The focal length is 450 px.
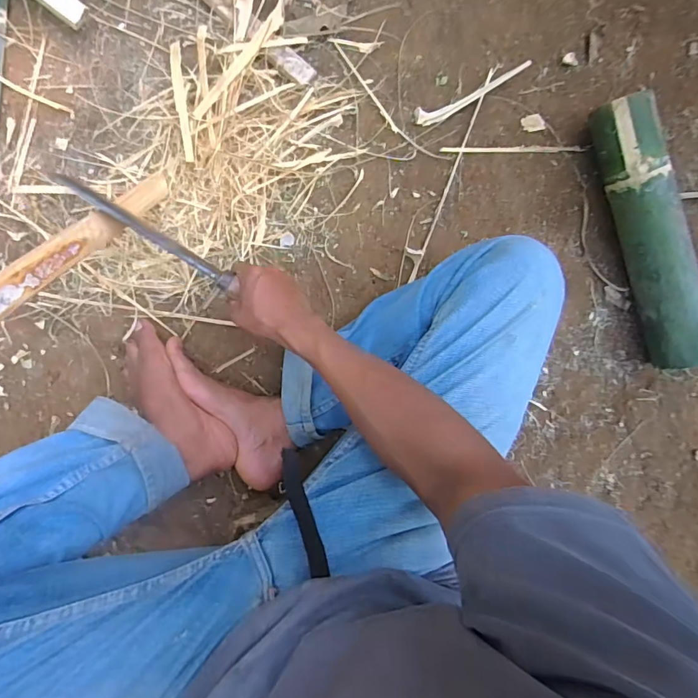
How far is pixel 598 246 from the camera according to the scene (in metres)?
0.685

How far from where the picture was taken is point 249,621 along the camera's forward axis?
14.89 inches

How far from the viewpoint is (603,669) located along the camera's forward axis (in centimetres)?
19.1

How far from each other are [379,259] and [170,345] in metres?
0.317

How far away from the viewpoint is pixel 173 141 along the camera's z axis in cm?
59.7

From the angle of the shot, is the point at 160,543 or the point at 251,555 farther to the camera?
the point at 160,543

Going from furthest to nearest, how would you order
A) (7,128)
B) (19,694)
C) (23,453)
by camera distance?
(7,128) > (23,453) > (19,694)

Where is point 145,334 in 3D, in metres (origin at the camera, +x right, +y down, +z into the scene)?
(-0.284, -0.022, 0.620)

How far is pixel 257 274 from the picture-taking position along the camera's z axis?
1.672 feet

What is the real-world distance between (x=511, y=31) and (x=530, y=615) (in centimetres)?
74.2

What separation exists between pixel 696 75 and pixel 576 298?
393mm

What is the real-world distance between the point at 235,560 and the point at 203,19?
67.9cm

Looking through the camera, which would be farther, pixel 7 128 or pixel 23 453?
pixel 7 128

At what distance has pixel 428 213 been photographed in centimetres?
65.3

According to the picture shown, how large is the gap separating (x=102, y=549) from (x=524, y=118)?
88.9cm

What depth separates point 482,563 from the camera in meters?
0.270

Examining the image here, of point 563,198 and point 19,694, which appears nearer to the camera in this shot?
point 19,694

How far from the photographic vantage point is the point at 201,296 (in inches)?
25.22

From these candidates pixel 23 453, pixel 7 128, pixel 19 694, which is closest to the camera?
pixel 19 694

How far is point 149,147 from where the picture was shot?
604mm

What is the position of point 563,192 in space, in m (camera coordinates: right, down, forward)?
(0.323, -0.239, 0.684)

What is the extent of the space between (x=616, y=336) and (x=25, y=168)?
88.9 centimetres

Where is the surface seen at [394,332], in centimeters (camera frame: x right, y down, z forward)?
(5.2, -2.1, 53.1)
